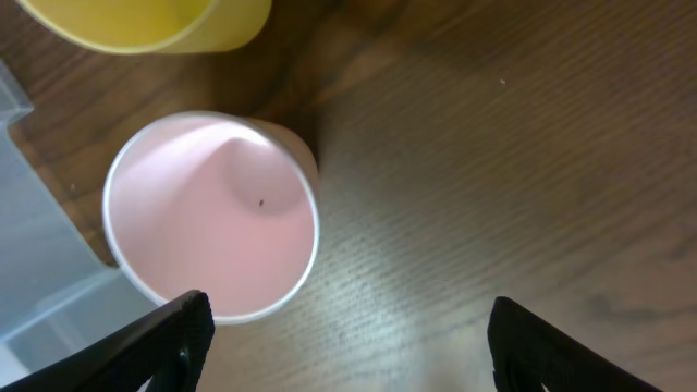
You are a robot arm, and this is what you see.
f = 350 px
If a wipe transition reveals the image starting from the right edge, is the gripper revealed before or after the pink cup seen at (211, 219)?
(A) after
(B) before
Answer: B
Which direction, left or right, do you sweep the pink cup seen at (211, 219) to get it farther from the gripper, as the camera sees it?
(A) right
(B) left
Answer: B
